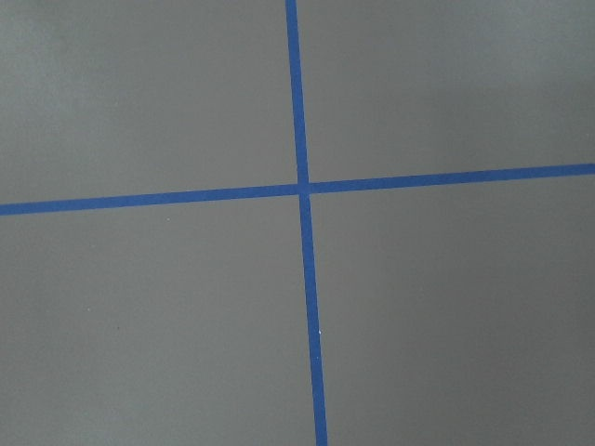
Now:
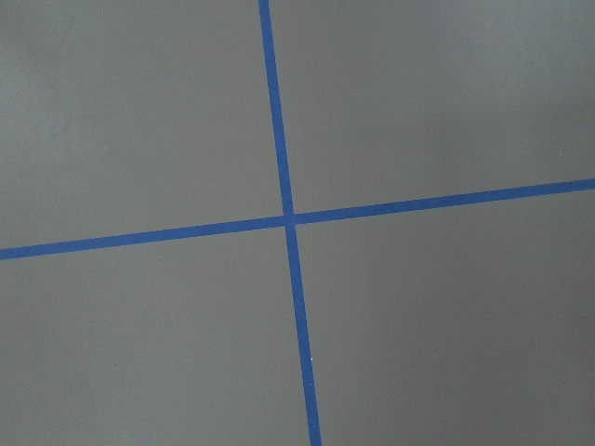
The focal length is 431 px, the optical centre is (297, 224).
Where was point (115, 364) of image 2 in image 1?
[118, 327]
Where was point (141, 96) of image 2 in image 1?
[155, 51]
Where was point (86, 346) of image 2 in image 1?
[89, 307]
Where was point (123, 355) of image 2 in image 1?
[126, 318]
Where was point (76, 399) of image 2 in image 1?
[77, 360]
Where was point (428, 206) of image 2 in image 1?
[448, 182]
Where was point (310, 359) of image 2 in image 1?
[318, 331]
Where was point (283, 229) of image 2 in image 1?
[296, 197]
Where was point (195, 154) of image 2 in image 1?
[209, 115]
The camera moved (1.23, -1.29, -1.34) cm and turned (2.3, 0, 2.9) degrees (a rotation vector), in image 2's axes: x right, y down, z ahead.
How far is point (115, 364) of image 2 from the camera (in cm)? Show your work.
In image 1: (118, 327)
Lens distortion: small
With the camera's turn undone = (118, 327) rotated by (-2.3, 0, -2.9) degrees = (122, 355)
Parallax in y = 355 − 364 = -9 px, too small to triangulate
Estimated depth ≈ 39.7 cm
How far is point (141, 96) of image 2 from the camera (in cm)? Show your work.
In image 1: (155, 51)
Lens distortion: small
With the camera's turn undone = (155, 51) rotated by (-2.3, 0, -2.9) degrees = (149, 78)
Parallax in y = 78 − 96 = -18 px
Pixels from centre = 78 − 224 = -146 px
Depth = (focal length × move down − pixels from centre × move ahead) / parallax = (431 × (-1.29) − (-146) × (-1.34)) / (-18) = (-555.99 − 195.64) / (-18) = -751.63 / (-18) = 41.8 cm
